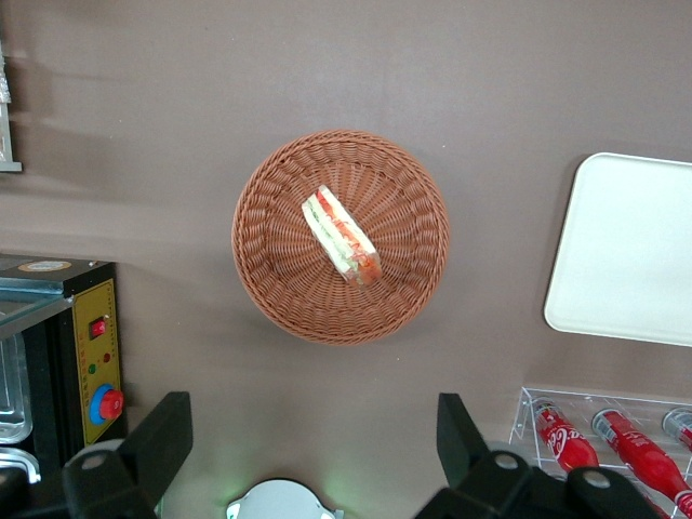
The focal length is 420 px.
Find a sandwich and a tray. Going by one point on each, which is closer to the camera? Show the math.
Sandwich: at (341, 237), depth ≈ 51.6 cm
Tray: at (633, 249), depth ≈ 61.1 cm
Compare the depths: 51.6 < 61.1
Closer to the camera: sandwich
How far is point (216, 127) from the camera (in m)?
0.59
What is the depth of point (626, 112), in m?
0.57
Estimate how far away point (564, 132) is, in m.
0.58
